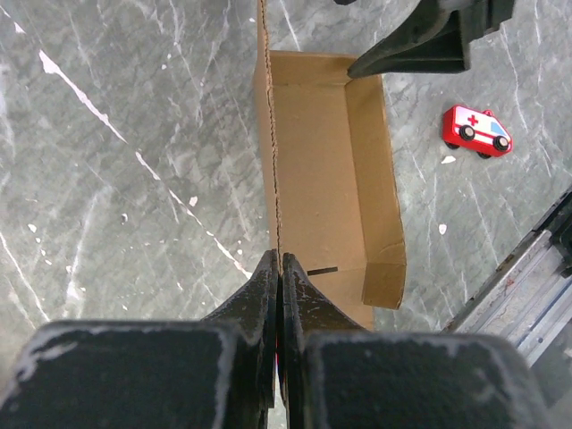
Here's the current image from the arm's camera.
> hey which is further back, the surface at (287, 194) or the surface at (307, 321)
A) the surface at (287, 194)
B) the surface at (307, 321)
A) the surface at (287, 194)
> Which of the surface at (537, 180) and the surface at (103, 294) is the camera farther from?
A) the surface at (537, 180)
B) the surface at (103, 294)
A) the surface at (537, 180)
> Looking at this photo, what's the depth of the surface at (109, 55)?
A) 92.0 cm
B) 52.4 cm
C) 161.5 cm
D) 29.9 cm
D) 29.9 cm
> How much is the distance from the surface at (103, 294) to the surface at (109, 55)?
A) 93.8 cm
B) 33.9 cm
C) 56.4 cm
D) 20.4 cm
D) 20.4 cm
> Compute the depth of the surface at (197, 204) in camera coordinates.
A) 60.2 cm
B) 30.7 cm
B) 30.7 cm
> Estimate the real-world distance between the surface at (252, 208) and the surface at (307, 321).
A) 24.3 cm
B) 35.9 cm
A) 24.3 cm
